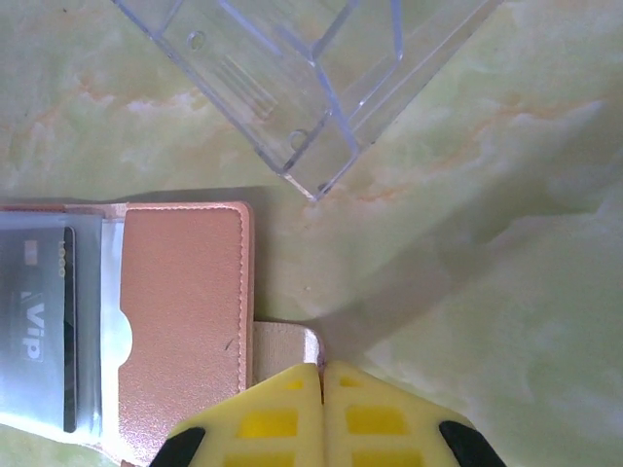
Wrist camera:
Depth estimate for the surface at <21, 107>, please. Round it. roughly 19 cm
Where along the depth axis is the surface at <119, 299>, counting from the camera? Round it. roughly 15 cm
Depth of the surface at <475, 357> from the viewer? Round it. roughly 11 cm
Give the depth of the surface at <212, 399> relative to the camera. Round it. roughly 13 cm
Determine whether the surface at <49, 43> is positioned at a distance of less than 9 cm from the camera. no
If I'm looking through this camera, how far away is the surface at <104, 44>? Round it. roughly 17 cm
Distance between the surface at <21, 107> and the surface at <104, 44> please
Round it. roughly 6 cm
